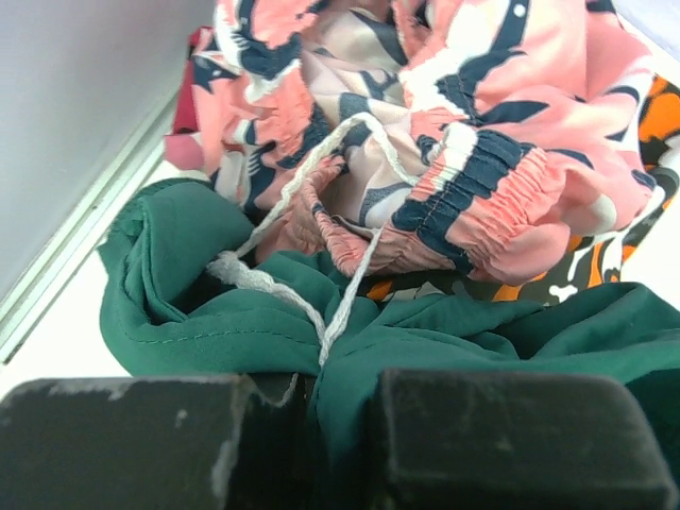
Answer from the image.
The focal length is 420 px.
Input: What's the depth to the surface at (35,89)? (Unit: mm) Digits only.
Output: 293
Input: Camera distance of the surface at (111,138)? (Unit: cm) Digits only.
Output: 38.9
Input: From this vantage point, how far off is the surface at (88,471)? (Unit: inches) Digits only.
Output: 1.2
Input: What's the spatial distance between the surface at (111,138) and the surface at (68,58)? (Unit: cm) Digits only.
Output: 9.7
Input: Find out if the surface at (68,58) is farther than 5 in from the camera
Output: Yes
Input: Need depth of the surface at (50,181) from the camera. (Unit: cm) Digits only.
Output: 36.1
